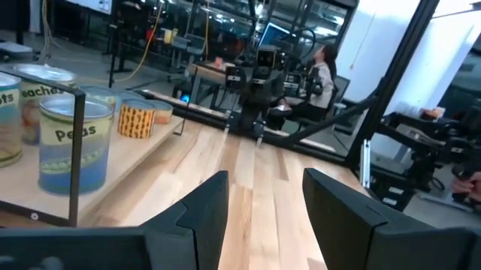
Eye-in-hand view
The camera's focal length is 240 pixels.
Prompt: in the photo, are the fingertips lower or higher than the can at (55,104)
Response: lower

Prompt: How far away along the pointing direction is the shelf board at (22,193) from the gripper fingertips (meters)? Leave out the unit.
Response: 0.123

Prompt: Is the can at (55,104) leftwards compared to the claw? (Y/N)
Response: Y

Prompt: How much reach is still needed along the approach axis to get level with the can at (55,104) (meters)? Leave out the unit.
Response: 0.151

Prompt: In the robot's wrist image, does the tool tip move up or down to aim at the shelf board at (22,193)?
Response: down

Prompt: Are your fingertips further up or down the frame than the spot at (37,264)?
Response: up

